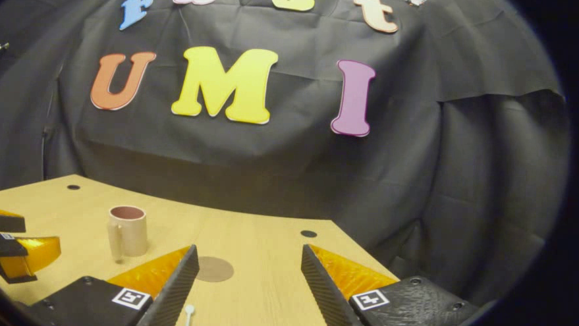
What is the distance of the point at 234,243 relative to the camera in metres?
0.51

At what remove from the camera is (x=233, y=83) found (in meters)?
0.70

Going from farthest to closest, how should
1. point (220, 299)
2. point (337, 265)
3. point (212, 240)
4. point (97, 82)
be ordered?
point (97, 82) → point (212, 240) → point (220, 299) → point (337, 265)

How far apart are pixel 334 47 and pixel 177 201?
36.96 inches

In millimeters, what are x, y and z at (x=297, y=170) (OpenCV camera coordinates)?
(29, 32, 752)

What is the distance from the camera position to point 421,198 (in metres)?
0.80

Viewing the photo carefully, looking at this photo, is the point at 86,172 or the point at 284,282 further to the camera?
the point at 86,172

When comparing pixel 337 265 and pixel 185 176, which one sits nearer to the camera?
pixel 337 265

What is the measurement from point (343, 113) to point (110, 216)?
2.495 feet

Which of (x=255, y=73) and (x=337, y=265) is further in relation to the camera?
(x=255, y=73)

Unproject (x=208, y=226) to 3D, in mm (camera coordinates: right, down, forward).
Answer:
(-238, 221, 576)

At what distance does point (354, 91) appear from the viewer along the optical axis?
0.71 metres

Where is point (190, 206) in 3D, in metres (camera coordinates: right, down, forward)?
(-0.357, 0.187, 0.697)

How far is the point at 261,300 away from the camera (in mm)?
303

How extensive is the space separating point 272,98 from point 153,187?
601 millimetres

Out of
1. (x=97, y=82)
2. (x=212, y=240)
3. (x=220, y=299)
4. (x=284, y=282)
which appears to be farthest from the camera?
(x=97, y=82)

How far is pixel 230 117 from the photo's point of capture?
70.5 cm

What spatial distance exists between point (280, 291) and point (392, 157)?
676mm

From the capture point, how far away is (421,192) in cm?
79.6

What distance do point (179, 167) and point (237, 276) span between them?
0.51 meters

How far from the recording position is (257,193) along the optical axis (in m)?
0.75

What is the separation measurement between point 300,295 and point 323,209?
476 mm

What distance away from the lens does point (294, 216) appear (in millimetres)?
787
